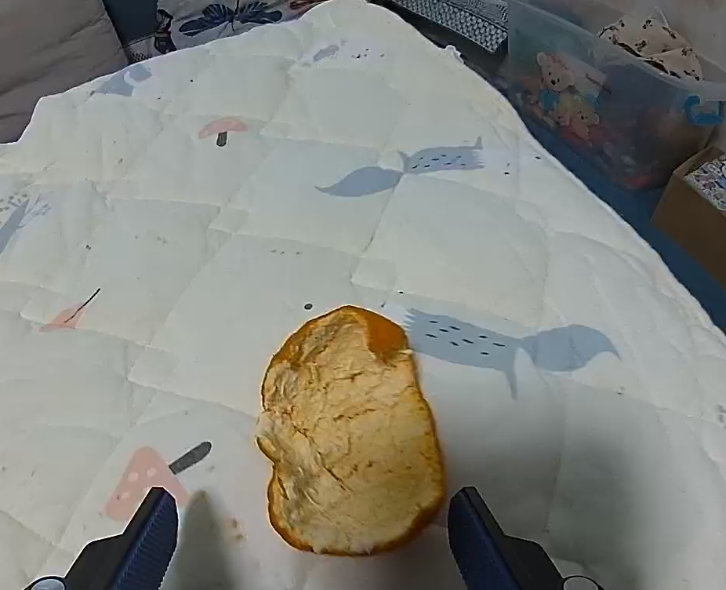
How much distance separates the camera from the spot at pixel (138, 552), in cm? Maybe 8.0 cm.
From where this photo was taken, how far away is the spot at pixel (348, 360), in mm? That's 137 mm.
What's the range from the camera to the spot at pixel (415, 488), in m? The camera is 0.114 m from the spot at pixel (415, 488).
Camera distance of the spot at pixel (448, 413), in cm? Around 14.5 cm.
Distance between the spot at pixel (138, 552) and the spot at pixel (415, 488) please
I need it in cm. I get 6.8 cm.
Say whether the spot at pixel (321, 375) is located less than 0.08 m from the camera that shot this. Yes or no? No
